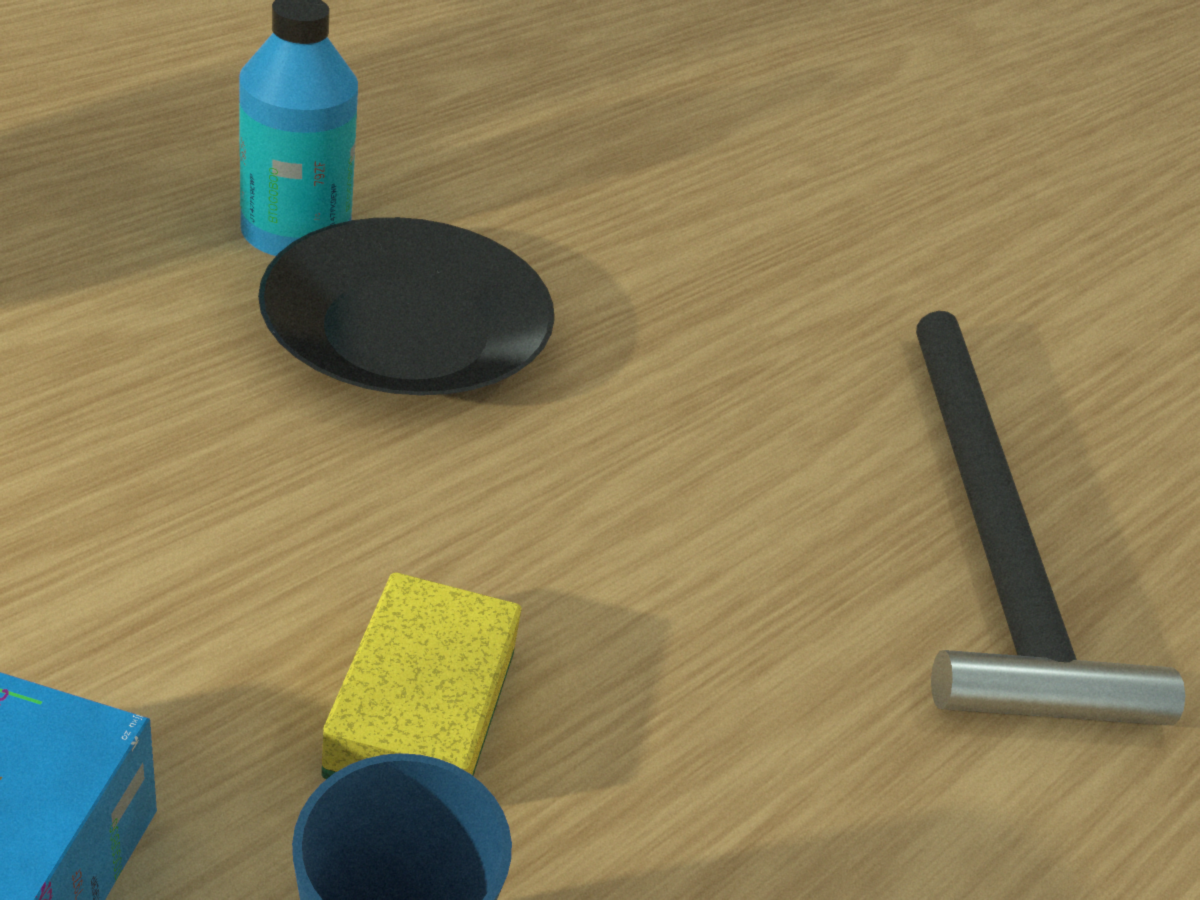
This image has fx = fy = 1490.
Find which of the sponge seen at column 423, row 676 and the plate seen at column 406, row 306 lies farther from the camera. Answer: The plate
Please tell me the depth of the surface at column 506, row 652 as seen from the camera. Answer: Approx. 62.4 cm
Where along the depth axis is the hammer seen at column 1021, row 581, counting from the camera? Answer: Approx. 71.6 cm
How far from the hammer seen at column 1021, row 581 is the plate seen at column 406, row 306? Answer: Approx. 36.1 cm
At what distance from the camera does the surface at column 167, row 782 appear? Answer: Approx. 58.9 cm
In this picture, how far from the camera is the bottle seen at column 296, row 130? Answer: Approx. 80.2 cm
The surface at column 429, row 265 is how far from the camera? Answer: Approx. 85.8 cm
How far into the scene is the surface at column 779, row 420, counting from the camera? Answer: Approx. 81.6 cm
